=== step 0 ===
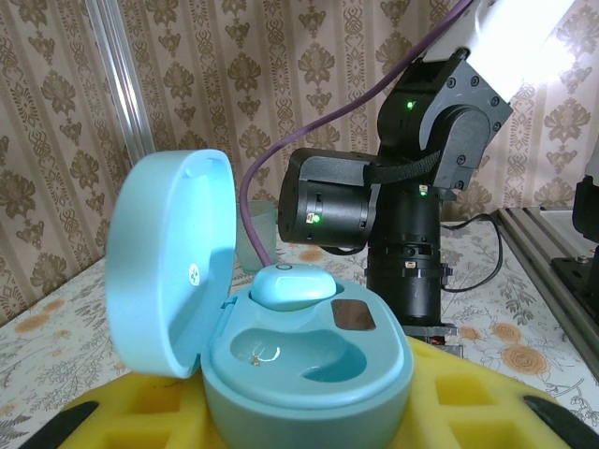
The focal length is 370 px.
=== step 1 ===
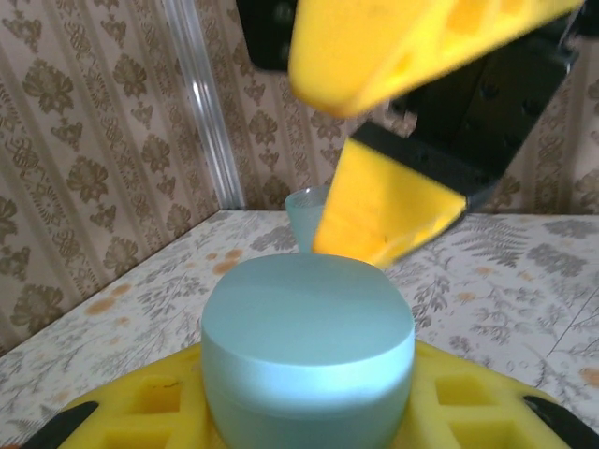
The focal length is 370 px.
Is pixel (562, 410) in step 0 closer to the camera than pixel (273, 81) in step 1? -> yes
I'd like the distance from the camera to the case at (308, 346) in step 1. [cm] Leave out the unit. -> 5.4
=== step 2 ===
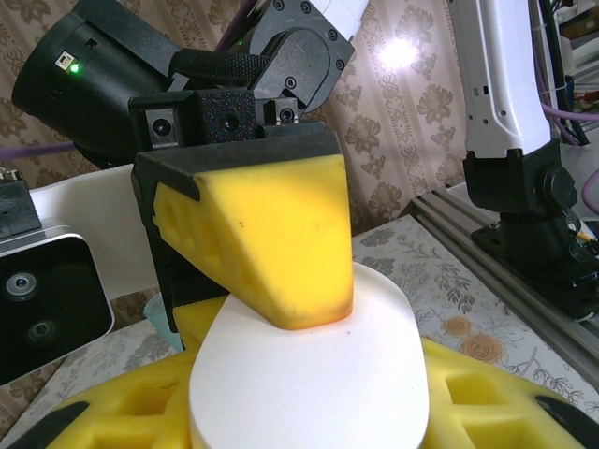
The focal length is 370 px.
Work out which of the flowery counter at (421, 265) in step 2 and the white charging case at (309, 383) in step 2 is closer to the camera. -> white charging case
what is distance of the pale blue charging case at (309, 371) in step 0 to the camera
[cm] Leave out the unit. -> 6.4
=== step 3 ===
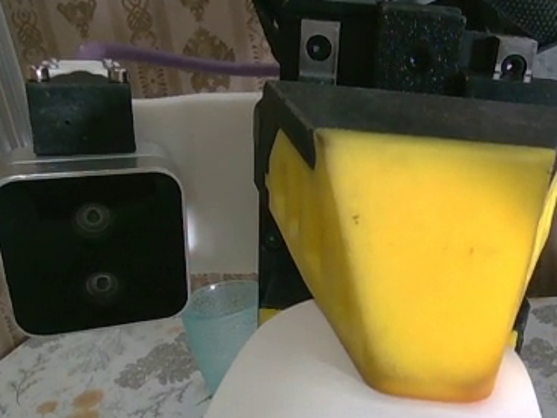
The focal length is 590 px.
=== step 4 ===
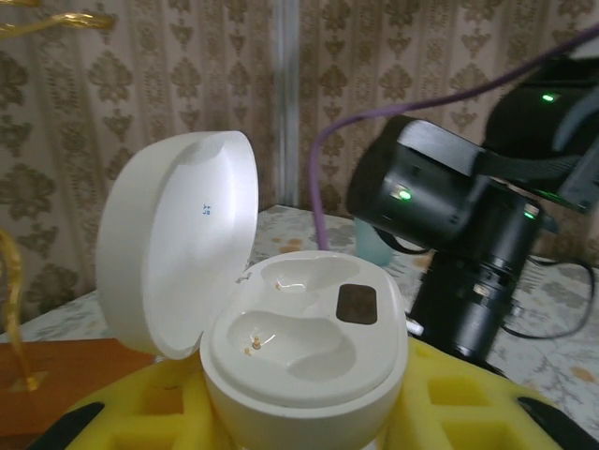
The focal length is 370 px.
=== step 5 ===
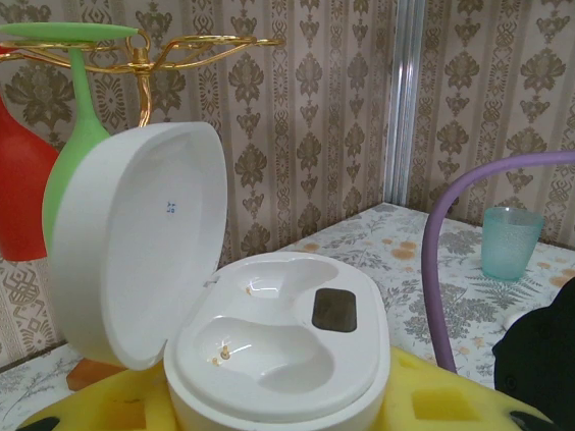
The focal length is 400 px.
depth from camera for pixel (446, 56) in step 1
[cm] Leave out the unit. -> 6.7
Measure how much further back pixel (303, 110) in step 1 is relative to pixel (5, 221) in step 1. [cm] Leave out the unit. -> 22.5
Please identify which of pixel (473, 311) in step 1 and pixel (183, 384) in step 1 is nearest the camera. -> pixel (183, 384) in step 1
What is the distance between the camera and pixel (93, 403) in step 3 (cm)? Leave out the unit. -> 58.1
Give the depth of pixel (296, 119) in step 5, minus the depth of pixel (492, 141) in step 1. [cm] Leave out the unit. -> 56.3
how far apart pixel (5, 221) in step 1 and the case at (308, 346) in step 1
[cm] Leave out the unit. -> 55.7
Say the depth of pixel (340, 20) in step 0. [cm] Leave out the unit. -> 62.7
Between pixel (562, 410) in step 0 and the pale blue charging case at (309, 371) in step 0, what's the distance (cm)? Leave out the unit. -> 4.0
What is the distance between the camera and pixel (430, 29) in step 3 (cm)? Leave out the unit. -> 12.6
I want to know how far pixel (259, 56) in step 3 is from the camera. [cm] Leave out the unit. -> 68.6
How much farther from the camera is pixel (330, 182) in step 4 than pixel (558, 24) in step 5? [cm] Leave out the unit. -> 21.5
